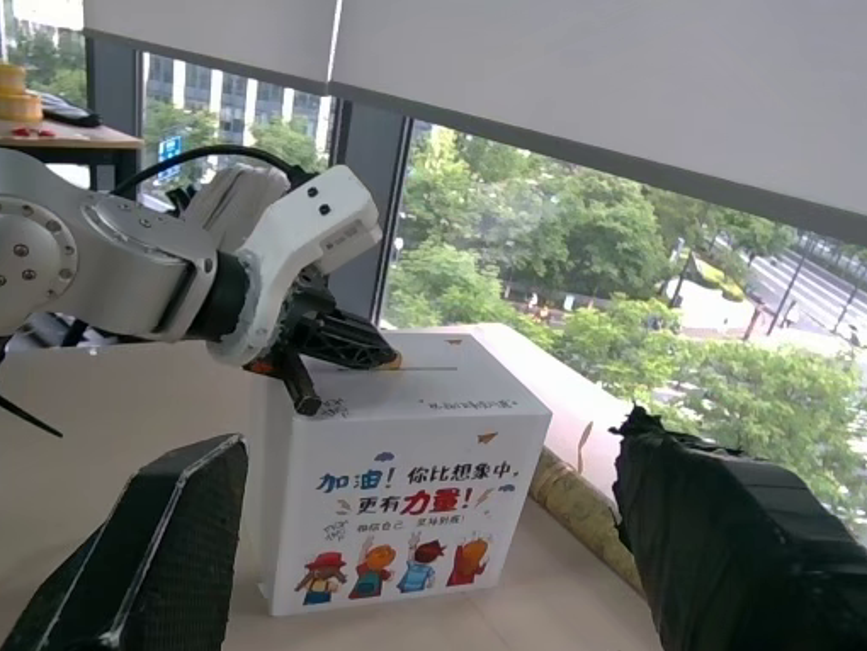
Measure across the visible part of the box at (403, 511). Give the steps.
Real size ≈ 17.2 cm
Opposite edges: (384, 370), (416, 598)
Apparent size = √((416 - 384)² + (598 - 370)²) = 230 px
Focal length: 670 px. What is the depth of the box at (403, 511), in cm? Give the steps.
Depth = focal length · real size / apparent size = 670 · 17.2 / 230 = 50.1 cm
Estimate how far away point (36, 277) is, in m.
0.286
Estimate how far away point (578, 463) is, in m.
0.612
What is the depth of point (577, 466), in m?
0.609
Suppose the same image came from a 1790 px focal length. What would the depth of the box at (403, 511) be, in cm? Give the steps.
Depth = focal length · real size / apparent size = 1790 · 17.2 / 230 = 133.9 cm
